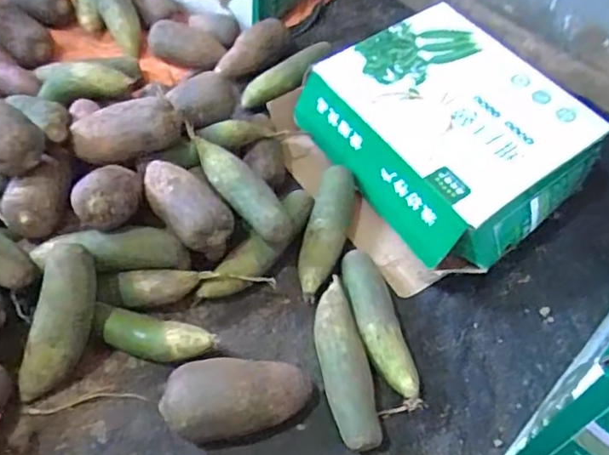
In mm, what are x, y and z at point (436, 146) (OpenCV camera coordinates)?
(176, -108, 804)

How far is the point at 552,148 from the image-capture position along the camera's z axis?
78.1 cm

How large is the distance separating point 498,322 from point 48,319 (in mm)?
554

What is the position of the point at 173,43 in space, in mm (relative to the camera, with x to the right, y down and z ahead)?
(-224, -314, 1026)

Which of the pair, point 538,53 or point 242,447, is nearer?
point 242,447

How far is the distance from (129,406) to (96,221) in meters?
0.221

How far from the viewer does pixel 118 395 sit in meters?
0.705

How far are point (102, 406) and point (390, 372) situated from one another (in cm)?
34.1

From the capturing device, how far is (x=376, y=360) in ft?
2.350

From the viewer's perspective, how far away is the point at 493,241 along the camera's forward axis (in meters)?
0.767

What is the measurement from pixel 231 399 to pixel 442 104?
492mm

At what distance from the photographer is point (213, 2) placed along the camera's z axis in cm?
106.2

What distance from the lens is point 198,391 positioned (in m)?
0.638

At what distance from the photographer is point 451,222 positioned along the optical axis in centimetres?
76.3

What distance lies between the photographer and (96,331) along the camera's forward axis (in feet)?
2.411

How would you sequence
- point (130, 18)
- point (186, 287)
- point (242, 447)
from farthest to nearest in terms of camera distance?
point (130, 18) → point (186, 287) → point (242, 447)

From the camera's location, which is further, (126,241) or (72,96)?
(72,96)

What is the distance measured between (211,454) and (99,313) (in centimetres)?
22.0

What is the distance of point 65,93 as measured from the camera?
0.902 meters

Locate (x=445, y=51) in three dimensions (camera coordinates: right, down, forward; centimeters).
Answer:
(20.7, -25.9, 88.9)

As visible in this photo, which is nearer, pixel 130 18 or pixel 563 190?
pixel 563 190

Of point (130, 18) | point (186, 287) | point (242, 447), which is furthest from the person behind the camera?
point (130, 18)

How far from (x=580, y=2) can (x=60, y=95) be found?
85.7 centimetres
